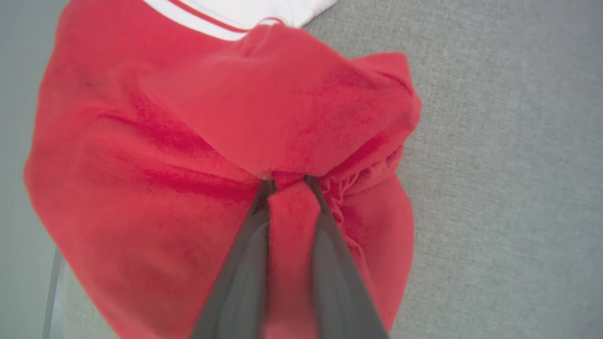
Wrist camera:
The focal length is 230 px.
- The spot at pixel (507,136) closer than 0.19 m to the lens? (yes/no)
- yes
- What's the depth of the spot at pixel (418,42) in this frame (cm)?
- Estimated at 13.7 cm.
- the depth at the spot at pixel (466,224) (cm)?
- About 13.9 cm.
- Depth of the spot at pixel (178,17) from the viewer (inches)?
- Roughly 5.4 in from the viewpoint.
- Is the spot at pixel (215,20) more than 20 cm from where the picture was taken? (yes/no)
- no
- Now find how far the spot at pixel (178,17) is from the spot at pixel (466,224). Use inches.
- Close to 8.6 in.
